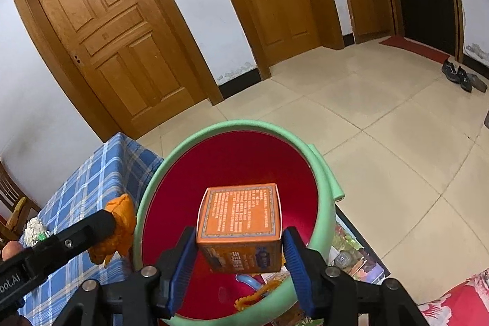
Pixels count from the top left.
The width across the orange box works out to 47 millimeters.
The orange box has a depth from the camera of 117 millimeters.
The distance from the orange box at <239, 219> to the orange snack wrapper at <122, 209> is 89 millimeters.
